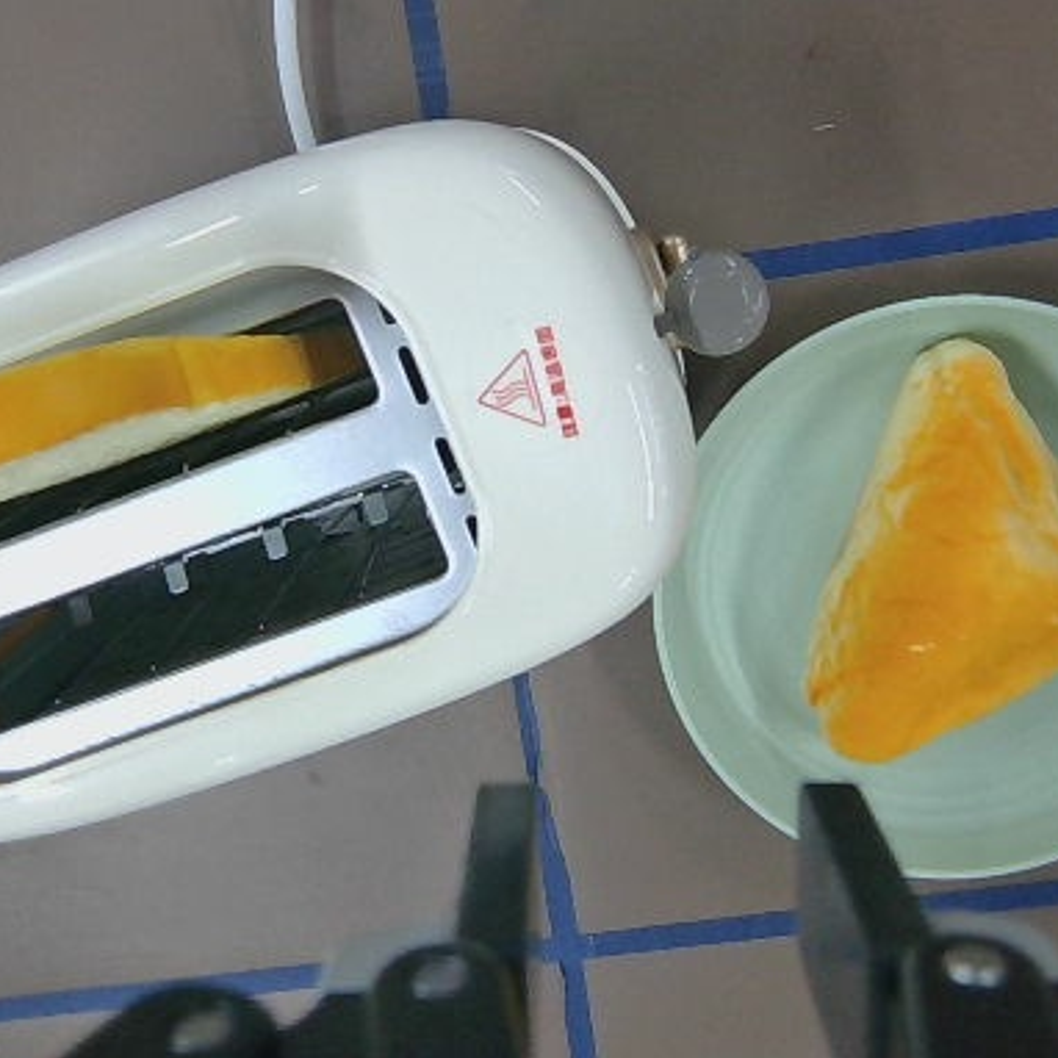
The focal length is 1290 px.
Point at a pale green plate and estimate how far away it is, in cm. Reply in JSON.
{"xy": [1028, 785], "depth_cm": 44.7}
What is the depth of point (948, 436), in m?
0.397
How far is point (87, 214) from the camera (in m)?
0.439
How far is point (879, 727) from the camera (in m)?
0.417
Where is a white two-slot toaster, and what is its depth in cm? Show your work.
Pixel: (156, 630)
Opposite edges: (157, 206), (359, 731)
Size in pixels = √((359 - 157)² + (731 - 206)²) = 563 px
Actual size ≈ 12.5 cm
Distance = focal length × actual size / size in pixels = 1290 × 12.5 / 563 = 28.6 cm
